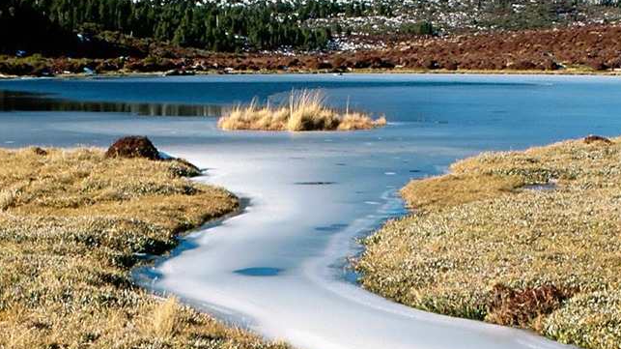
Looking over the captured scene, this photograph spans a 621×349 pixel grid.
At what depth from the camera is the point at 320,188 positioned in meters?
30.6

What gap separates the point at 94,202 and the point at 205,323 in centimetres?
1474

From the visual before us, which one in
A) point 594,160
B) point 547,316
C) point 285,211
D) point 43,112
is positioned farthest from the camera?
point 43,112

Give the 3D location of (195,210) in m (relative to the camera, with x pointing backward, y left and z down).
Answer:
(-25.56, 3.21, 0.99)

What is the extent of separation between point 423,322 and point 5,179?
65.6ft

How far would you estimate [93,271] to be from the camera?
55.6 feet

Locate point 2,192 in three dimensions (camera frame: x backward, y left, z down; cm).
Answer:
(-2735, 935, 53)

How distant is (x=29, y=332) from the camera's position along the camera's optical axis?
12.5 meters

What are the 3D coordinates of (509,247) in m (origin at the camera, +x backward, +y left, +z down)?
(-19.66, -4.14, 1.53)

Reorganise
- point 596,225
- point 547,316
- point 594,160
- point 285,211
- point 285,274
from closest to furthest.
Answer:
point 547,316 → point 285,274 → point 596,225 → point 285,211 → point 594,160

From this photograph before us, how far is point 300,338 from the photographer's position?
13963mm

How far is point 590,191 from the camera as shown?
93.9ft

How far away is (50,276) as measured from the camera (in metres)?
16.0

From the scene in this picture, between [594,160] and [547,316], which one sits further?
[594,160]

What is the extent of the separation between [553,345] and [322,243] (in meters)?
8.35

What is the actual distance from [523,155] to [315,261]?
21.0 m

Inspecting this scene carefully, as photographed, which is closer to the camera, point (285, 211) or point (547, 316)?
point (547, 316)

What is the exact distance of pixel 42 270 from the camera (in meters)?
16.5

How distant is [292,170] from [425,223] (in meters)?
12.6

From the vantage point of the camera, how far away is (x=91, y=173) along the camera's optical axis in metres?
31.8

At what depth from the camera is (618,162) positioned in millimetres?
36264

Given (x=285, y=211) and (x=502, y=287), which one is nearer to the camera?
(x=502, y=287)

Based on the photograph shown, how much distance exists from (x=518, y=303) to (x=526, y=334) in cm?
93
